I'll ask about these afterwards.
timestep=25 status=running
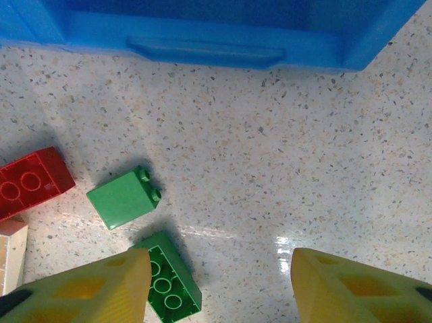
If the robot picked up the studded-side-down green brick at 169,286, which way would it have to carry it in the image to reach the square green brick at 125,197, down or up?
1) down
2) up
2)
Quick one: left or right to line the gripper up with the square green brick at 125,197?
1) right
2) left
2)
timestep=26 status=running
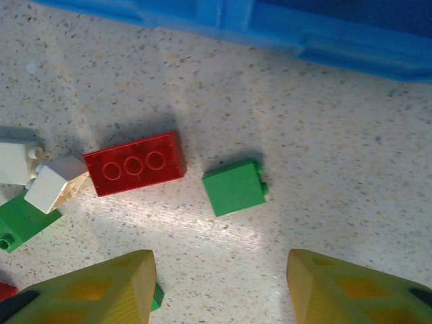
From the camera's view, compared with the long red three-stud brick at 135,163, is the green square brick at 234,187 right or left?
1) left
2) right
2)
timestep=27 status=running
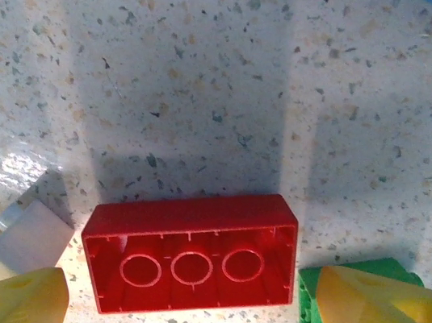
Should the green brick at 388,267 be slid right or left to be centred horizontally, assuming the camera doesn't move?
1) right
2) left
2)
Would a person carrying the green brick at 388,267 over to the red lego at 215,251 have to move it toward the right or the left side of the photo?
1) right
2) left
2)
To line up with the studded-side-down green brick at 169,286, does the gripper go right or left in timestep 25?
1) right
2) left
2)
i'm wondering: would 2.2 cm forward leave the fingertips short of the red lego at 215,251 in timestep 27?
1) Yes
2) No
2)
